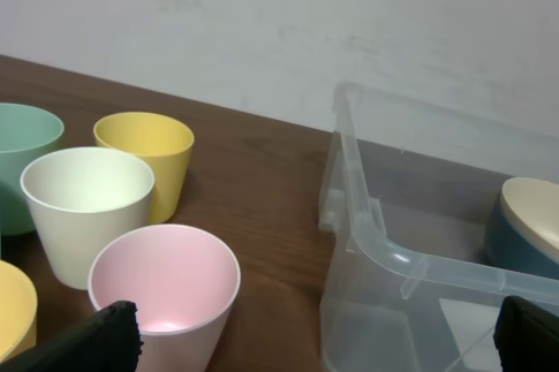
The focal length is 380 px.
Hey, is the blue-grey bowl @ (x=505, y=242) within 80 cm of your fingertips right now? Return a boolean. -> true
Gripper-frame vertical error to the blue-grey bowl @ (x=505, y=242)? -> down by 13.6 cm
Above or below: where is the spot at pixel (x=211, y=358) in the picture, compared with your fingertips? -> below
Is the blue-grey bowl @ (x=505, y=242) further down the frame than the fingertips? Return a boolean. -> false
